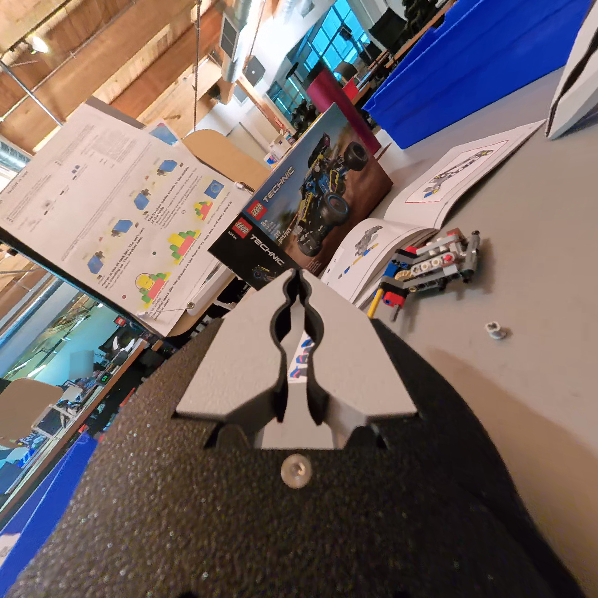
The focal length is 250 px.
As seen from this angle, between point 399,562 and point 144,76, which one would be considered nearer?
point 399,562

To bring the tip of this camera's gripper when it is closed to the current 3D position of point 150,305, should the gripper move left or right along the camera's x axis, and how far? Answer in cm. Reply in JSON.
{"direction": "left", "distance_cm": 24.3}

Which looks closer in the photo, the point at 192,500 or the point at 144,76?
the point at 192,500

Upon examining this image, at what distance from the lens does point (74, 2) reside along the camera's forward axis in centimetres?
266.5

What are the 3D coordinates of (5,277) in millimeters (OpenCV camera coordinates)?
(-5357, -395, 4584)

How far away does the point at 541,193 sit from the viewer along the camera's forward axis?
0.181 m

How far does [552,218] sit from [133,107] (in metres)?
6.156

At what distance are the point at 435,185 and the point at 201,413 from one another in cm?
31.6

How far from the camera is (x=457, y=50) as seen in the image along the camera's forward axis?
0.295m

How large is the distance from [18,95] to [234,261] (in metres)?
4.486

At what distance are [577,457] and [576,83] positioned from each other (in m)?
0.244

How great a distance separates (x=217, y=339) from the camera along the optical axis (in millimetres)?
87

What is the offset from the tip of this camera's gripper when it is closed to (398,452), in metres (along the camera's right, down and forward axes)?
(0.022, 0.049, -0.096)

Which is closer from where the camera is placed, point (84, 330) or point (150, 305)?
point (150, 305)

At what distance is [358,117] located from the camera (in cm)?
56.3

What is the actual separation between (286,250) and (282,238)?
0.018 metres

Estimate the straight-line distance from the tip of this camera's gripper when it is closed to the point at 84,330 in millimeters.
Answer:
6056

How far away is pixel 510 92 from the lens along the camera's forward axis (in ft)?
0.995

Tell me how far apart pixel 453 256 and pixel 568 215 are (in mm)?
69

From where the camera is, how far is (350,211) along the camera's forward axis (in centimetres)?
37.0

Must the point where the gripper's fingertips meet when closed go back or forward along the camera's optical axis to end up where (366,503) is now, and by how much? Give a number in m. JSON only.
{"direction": "back", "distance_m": 0.107}

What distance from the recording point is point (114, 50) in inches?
129.43

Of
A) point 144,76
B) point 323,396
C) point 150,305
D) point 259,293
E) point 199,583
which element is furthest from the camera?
point 144,76

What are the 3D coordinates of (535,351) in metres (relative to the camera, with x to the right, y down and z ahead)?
(0.117, 0.026, 0.124)

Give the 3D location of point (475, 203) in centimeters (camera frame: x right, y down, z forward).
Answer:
(15.9, -8.6, 22.6)

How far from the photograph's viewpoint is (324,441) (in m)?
0.182

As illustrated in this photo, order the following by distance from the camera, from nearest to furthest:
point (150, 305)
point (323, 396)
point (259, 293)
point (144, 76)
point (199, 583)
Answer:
point (199, 583), point (323, 396), point (259, 293), point (150, 305), point (144, 76)
